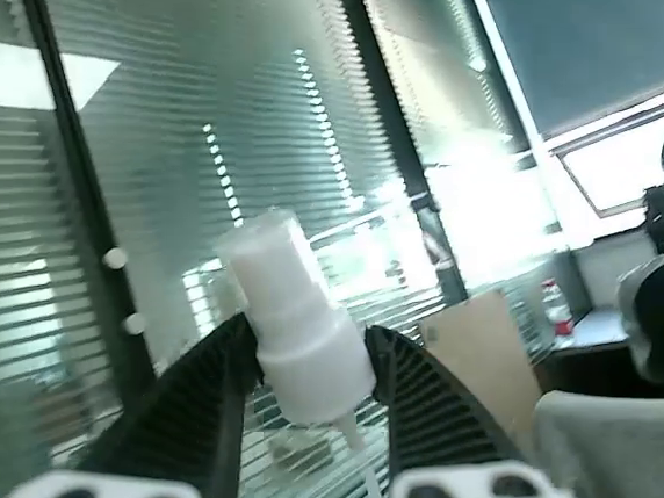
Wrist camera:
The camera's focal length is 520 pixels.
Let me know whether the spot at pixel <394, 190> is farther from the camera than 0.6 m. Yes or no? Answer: yes
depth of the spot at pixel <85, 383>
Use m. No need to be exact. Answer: 0.69 m
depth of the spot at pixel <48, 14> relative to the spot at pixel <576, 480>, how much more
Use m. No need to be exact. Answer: 0.14 m
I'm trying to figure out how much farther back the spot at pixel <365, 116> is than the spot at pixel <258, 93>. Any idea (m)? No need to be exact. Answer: 0.20 m
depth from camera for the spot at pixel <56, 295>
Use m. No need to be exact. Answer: 0.69 m
